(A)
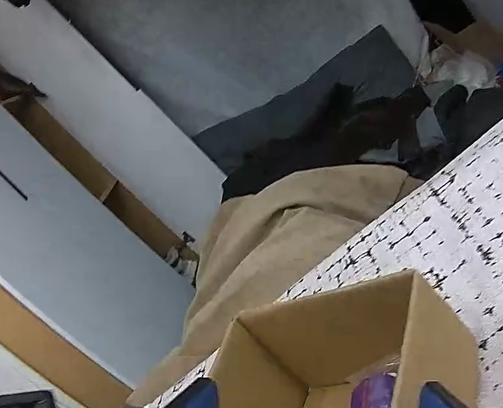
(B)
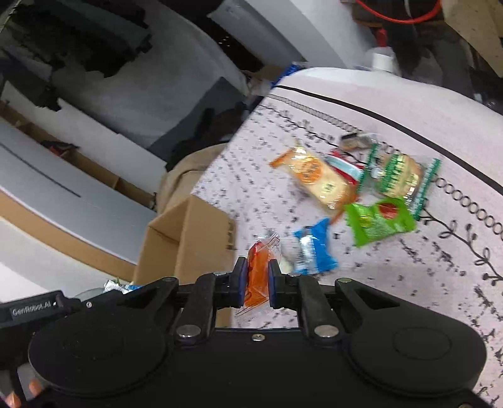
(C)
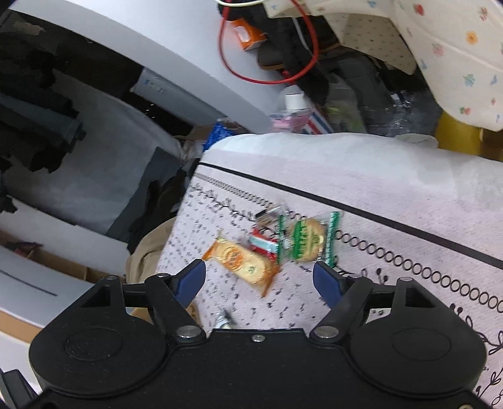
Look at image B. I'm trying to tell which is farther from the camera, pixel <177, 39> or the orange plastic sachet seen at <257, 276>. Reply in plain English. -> Depth comparison of pixel <177, 39> and the orange plastic sachet seen at <257, 276>: the farther is pixel <177, 39>.
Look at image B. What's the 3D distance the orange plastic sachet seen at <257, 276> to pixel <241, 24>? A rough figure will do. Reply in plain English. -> The straight-line distance between the orange plastic sachet seen at <257, 276> and pixel <241, 24> is 56 in.
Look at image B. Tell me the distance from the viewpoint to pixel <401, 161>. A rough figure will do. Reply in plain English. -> Seen from the camera, pixel <401, 161> lies at a depth of 8 in.
